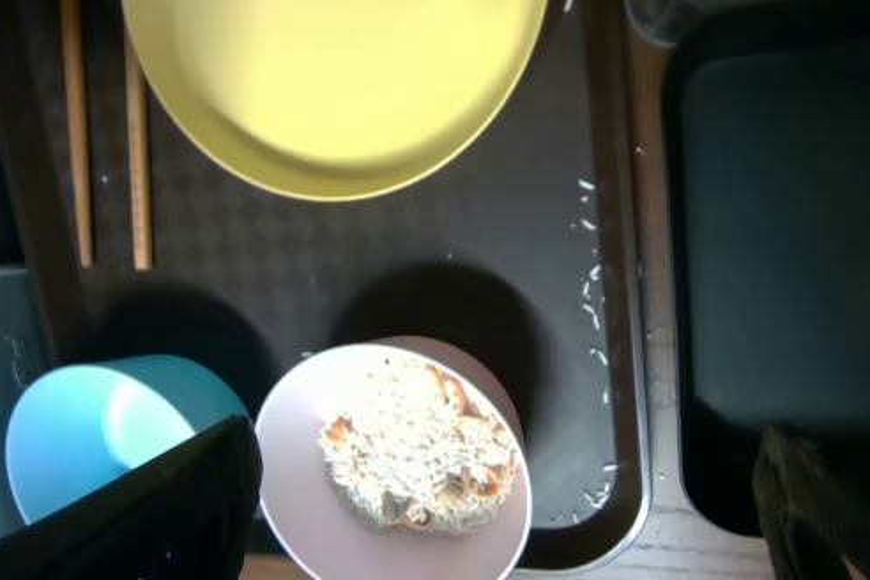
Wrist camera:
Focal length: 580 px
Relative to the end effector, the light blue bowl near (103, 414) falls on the left.
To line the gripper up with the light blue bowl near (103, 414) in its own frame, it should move 214 mm left and 131 mm down.
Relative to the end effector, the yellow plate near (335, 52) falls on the left.
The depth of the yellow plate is 250 mm.
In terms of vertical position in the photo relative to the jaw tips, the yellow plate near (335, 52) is further up.
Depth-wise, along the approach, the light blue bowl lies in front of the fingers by 169 mm.
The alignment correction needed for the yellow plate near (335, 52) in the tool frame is 74 mm left and 50 mm up.
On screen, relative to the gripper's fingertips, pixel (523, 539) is lower.
